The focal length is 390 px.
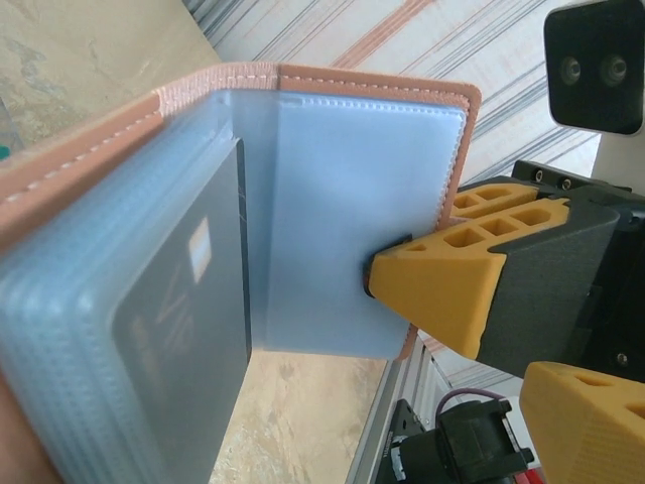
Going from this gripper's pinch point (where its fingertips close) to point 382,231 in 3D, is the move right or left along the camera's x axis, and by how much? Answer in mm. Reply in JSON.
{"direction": "right", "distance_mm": 20}

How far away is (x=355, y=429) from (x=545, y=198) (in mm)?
396

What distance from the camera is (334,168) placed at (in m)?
0.114

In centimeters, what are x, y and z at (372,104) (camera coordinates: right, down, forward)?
(1.4, -3.5, 10.2)

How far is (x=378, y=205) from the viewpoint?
0.395ft

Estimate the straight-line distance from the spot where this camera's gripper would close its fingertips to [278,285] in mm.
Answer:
47

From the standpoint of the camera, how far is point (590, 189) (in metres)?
0.136

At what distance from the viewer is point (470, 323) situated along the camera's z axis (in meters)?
0.111

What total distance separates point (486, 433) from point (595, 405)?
393 millimetres

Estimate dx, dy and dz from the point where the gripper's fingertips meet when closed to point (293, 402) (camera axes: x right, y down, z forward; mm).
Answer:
(-26, 130, 301)

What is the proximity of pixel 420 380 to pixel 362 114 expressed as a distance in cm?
64.6

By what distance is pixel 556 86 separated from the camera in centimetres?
15.1

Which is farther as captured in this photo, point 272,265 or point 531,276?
point 272,265

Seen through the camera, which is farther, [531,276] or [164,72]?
[164,72]

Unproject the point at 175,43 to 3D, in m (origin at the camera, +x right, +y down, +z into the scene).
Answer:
(-0.215, -0.295, 0.588)

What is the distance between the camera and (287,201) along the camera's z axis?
0.119m

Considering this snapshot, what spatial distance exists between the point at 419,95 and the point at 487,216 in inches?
1.91

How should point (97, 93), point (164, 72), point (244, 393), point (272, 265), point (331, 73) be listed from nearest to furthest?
point (331, 73) → point (272, 265) → point (244, 393) → point (97, 93) → point (164, 72)

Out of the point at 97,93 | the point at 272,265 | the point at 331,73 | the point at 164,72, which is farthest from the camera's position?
the point at 164,72

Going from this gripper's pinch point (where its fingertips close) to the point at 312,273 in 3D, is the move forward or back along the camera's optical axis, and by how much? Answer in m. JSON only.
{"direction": "forward", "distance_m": 0.039}

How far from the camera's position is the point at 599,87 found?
135 millimetres

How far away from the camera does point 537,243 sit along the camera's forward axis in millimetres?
105

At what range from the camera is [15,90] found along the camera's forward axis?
12.68 inches

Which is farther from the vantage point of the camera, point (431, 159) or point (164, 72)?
point (164, 72)

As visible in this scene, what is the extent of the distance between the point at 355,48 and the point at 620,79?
0.621 meters

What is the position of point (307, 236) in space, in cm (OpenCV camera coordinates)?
(-0.3, -0.1, 12.5)

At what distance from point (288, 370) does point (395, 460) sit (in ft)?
0.581
